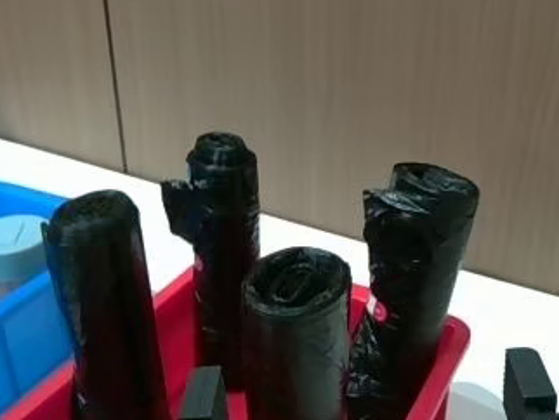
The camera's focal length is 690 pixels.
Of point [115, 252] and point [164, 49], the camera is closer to point [115, 252].
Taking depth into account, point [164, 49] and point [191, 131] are 80 mm apart.
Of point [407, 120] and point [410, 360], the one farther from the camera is point [407, 120].
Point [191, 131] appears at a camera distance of 656 mm.
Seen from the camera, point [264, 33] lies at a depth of 568 mm.
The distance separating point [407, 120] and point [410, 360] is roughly 231 mm.
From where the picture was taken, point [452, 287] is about 347 mm away.
